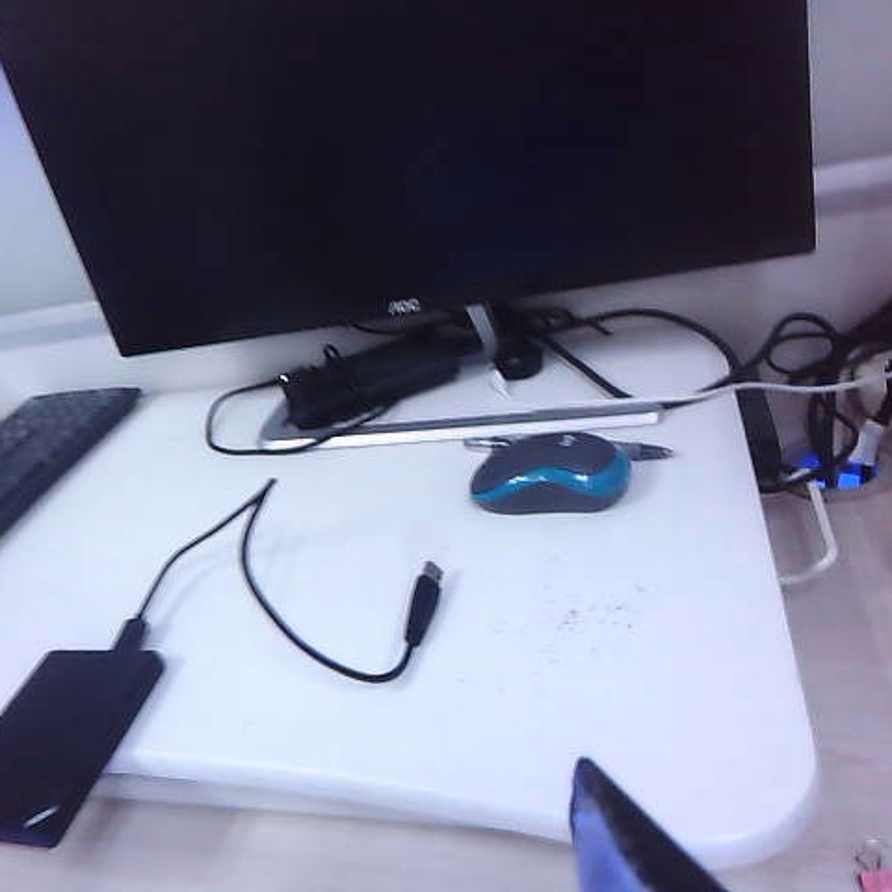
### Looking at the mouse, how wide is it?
Approx. 4.8 cm.

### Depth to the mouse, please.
Approx. 50.2 cm.

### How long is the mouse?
Approx. 9.5 cm.

